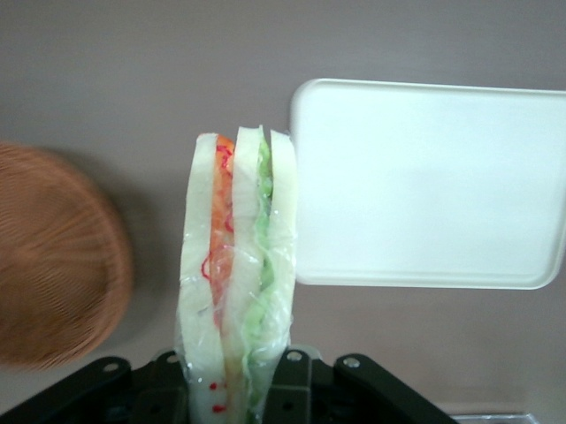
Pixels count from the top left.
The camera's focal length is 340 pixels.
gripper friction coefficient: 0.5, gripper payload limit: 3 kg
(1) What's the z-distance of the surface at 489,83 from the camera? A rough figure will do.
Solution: 42 cm
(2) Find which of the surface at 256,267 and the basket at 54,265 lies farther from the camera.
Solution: The basket at 54,265
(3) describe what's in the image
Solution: A black gripper holds a plastic-wrapped sandwich over a grey surface, with a brown woven basket on the left and a white rectangular tray on the right.
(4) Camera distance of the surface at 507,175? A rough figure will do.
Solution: 44 cm
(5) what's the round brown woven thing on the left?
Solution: A wicker basket
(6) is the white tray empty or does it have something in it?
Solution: The white tray is empty.
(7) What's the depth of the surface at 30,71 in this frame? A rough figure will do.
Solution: 41 cm
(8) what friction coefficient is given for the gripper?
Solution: The gripper's friction coefficient is given as 0.5.
